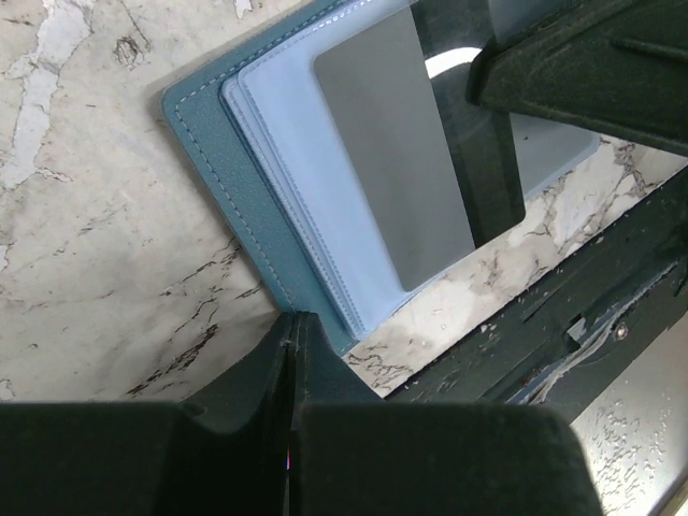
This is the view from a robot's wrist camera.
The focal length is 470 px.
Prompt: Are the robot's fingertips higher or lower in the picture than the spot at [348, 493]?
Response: higher

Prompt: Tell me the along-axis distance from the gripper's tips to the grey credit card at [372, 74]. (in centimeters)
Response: 4.2 centimeters

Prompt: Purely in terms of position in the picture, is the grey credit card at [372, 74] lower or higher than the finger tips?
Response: higher

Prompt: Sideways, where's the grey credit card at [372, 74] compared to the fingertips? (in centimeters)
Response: 2.3 centimeters to the right

